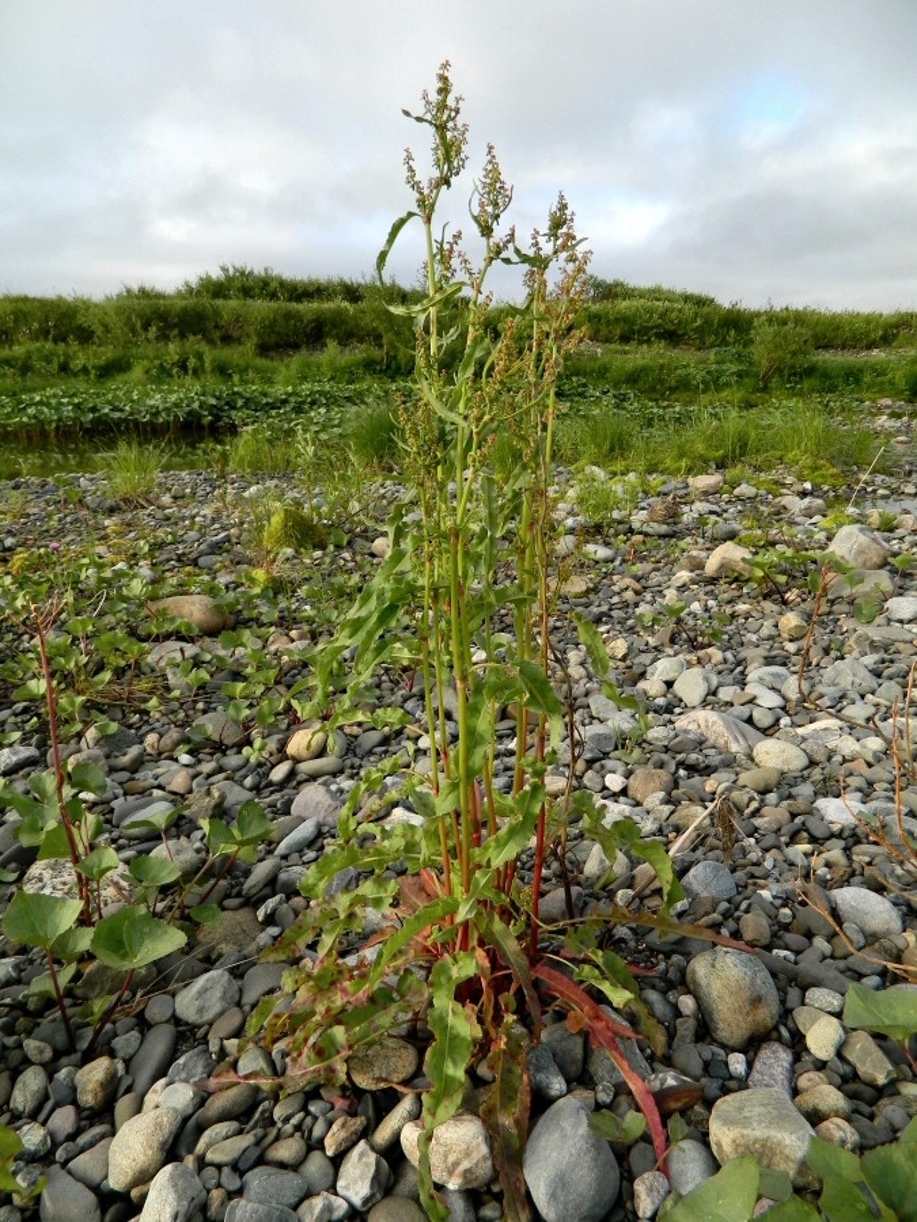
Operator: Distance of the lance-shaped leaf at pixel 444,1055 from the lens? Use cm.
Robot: 52.6 centimeters
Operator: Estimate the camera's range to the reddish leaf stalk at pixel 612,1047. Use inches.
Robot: 22.6 inches
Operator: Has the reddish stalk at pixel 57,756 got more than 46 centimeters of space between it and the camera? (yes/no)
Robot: yes
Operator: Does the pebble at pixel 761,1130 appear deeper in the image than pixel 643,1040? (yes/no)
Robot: no
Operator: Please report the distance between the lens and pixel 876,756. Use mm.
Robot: 929 millimeters
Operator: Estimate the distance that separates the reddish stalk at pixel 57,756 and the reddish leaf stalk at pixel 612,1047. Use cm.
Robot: 42.0 centimeters
